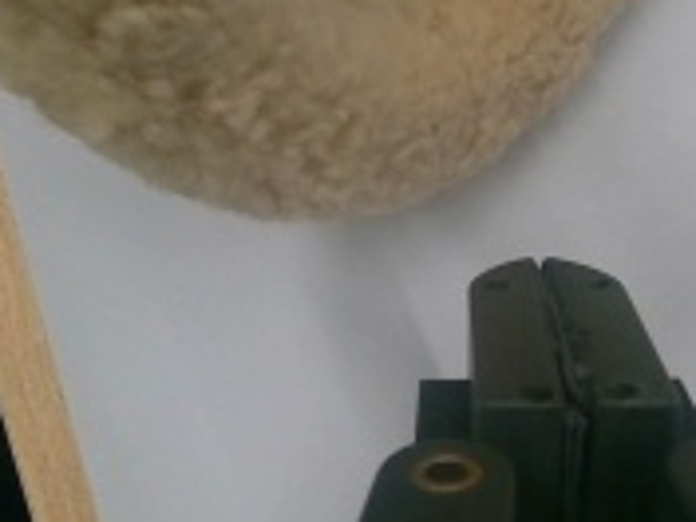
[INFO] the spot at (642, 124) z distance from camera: 142 mm
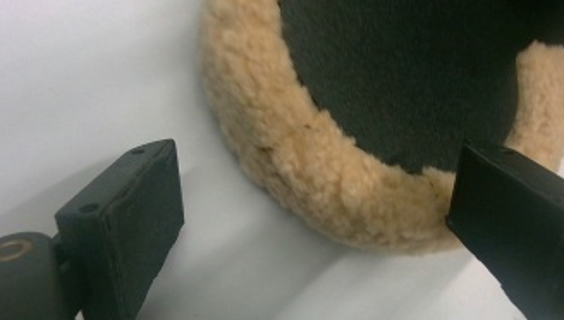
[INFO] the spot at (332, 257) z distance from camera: 117 mm
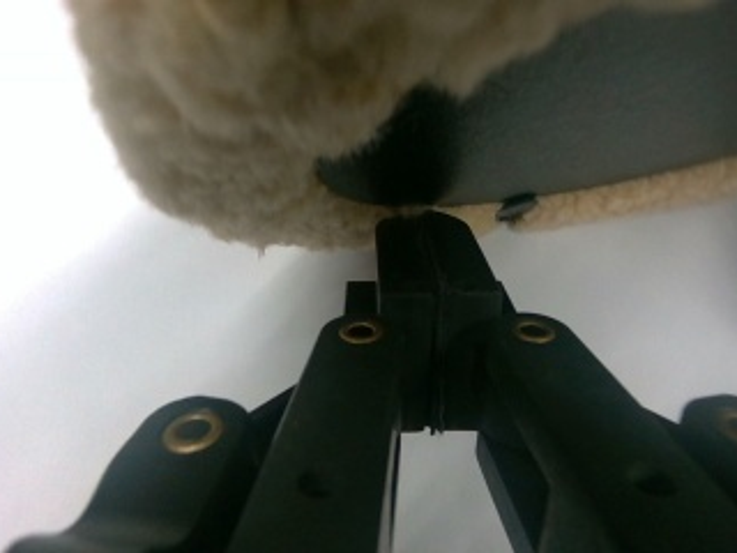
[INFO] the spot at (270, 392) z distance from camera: 116 mm
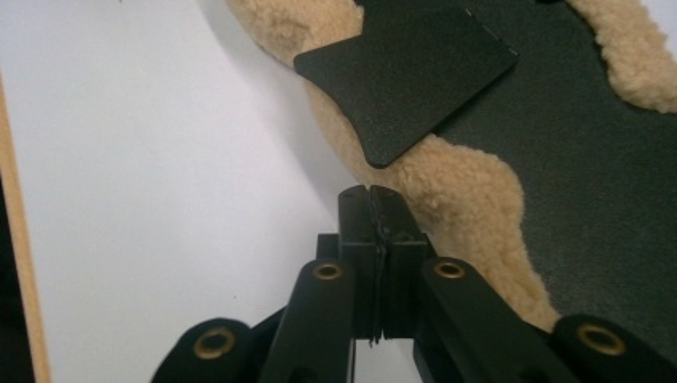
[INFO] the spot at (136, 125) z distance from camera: 149 mm
